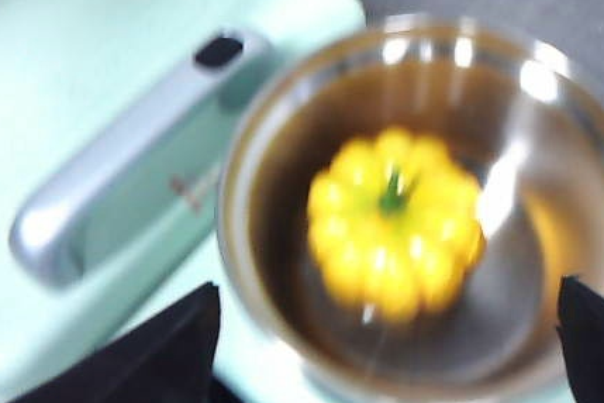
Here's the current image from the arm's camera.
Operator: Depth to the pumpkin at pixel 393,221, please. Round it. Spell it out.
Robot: Twenty-six centimetres.
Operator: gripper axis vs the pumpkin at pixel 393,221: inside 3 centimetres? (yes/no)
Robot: No.
